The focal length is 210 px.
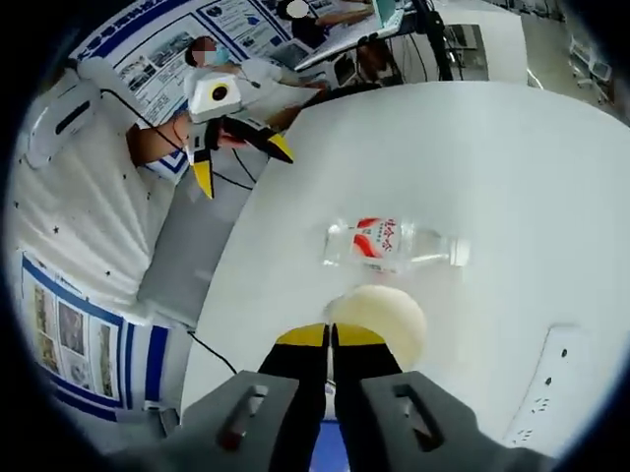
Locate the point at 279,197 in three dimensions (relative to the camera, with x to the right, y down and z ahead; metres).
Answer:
(-0.090, -0.062, 0.396)

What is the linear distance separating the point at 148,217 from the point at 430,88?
66.0 cm

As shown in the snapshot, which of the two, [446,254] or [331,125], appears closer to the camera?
[446,254]

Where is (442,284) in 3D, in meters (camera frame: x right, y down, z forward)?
(0.121, 0.058, 0.186)

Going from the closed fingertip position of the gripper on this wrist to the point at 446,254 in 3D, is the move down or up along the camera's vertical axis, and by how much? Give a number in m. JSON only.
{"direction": "up", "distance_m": 0.033}

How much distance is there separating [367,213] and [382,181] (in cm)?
5.5

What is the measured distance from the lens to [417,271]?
20.7 centimetres

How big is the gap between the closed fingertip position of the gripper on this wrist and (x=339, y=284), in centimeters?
12.4

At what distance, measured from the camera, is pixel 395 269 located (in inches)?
7.21

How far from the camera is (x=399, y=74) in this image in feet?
4.318

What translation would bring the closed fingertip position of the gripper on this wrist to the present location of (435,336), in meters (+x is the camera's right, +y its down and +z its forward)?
(0.098, 0.052, 0.038)

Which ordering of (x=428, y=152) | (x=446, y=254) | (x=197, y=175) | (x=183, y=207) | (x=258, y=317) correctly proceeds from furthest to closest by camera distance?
(x=183, y=207), (x=258, y=317), (x=428, y=152), (x=197, y=175), (x=446, y=254)

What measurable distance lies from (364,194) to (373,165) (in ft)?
0.178

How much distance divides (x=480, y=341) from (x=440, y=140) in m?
0.274

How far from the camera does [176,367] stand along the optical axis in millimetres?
1027

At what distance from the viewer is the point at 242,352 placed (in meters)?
0.277

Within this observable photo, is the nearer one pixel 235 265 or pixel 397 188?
pixel 397 188

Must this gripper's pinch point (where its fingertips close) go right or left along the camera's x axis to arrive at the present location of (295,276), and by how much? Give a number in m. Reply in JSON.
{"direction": "left", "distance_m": 0.054}

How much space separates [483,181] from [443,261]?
0.119 metres

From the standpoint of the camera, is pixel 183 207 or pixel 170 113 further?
pixel 170 113

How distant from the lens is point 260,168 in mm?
498

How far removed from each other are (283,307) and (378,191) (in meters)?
0.213

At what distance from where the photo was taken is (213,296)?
1.234ft

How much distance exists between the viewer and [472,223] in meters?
0.192

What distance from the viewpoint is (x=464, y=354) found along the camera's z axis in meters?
0.141

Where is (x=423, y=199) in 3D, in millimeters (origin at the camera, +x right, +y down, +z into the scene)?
(123, -37, 239)

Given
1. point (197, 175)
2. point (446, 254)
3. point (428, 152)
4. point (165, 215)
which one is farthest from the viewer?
point (165, 215)
